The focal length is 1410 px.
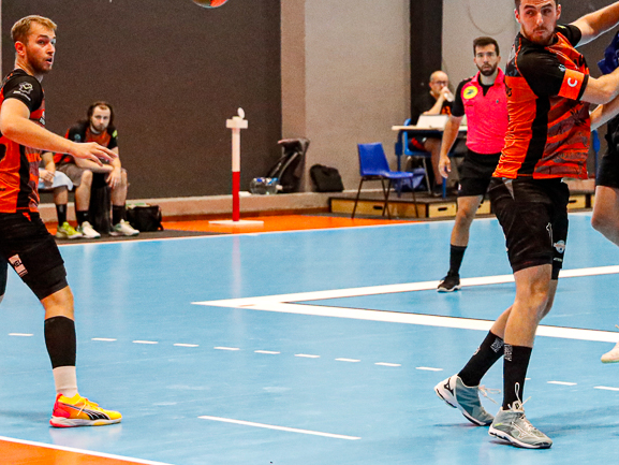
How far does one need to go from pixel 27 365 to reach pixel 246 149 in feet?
41.2

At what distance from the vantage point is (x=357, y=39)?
2066 centimetres

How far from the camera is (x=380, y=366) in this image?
7949mm

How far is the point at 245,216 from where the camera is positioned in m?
19.4

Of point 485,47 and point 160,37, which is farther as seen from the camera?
point 160,37

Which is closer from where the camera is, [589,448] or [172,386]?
[589,448]

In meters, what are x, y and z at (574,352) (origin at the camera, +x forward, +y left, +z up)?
(8.39, -1.57, -0.71)

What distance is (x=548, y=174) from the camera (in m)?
6.14

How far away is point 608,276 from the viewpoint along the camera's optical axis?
1203cm

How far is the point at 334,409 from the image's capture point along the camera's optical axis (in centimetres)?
684

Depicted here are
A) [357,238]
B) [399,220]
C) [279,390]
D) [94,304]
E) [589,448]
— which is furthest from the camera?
[399,220]

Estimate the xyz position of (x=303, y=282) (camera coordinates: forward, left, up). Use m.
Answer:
(11.76, 0.05, -0.42)

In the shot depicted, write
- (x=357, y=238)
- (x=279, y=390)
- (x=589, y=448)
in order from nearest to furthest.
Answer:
(x=589, y=448) → (x=279, y=390) → (x=357, y=238)

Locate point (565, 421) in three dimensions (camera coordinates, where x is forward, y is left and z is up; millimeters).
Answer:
(6551, -1188, -875)

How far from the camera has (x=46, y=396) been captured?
23.6 feet

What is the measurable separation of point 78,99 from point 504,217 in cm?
1329

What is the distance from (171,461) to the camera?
19.0 ft

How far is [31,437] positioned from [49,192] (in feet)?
34.9

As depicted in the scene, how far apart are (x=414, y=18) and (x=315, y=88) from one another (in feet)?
6.46

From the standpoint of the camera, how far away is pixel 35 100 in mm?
6510

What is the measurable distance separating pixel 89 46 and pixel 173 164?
2065 millimetres

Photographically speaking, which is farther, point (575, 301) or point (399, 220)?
point (399, 220)

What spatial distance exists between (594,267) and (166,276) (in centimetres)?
383
